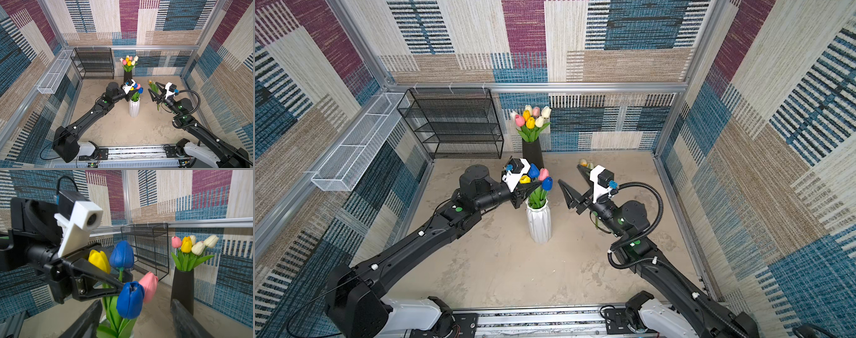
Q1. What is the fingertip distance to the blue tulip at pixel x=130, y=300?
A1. 16 mm

